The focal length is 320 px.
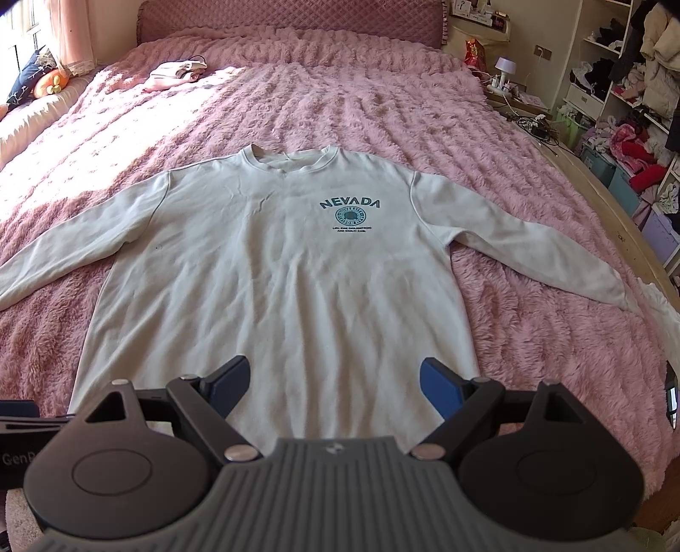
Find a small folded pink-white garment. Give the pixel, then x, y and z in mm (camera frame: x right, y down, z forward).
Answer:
(177, 74), at (-710, -946, 1059)

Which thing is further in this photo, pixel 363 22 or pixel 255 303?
pixel 363 22

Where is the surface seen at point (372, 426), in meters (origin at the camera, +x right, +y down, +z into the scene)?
(0.037, 0.143, 0.300)

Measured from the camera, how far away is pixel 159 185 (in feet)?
1.718

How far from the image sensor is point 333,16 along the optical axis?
1433mm

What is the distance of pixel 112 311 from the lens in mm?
346

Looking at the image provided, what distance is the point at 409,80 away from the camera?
118.8 cm

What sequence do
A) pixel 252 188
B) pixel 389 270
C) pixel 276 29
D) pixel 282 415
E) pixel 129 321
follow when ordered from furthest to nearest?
pixel 276 29 > pixel 252 188 > pixel 389 270 > pixel 129 321 > pixel 282 415

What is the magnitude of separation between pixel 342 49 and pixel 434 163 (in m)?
1.215

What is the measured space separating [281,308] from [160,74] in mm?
1402

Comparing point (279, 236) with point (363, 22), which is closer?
point (279, 236)

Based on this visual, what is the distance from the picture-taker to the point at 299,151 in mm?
630

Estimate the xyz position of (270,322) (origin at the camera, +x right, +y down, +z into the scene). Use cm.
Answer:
(-7.6, 4.2, 36.2)

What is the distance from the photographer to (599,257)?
0.471 m

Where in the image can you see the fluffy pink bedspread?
(383,98)

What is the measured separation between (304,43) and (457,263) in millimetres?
1553

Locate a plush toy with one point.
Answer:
[47,83]

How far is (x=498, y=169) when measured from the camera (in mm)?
658

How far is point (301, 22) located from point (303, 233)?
6.090 feet

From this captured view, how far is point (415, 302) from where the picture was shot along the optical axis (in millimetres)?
396
